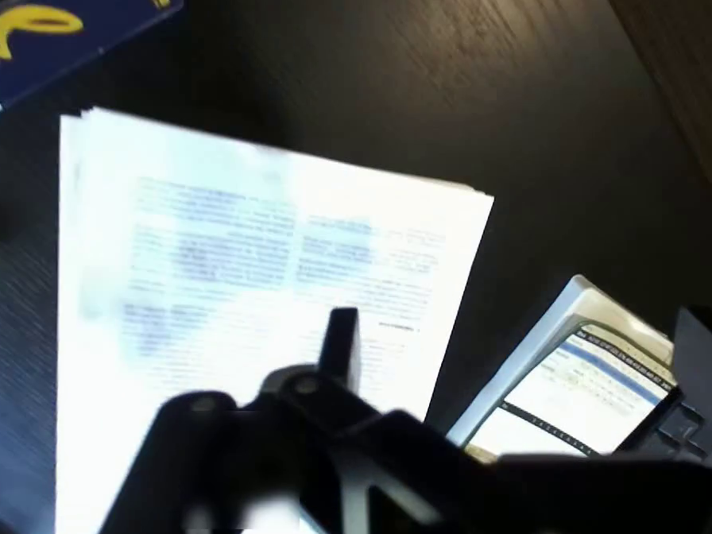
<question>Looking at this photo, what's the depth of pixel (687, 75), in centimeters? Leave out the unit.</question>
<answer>110.2</answer>
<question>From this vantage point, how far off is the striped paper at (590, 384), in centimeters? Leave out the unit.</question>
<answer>37.0</answer>
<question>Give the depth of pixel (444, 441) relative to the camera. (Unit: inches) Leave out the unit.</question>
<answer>3.6</answer>
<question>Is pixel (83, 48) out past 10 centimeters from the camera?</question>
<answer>Yep</answer>
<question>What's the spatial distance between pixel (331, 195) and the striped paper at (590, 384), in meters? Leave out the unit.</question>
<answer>0.208</answer>
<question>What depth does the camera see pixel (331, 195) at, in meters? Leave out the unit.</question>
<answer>0.332</answer>
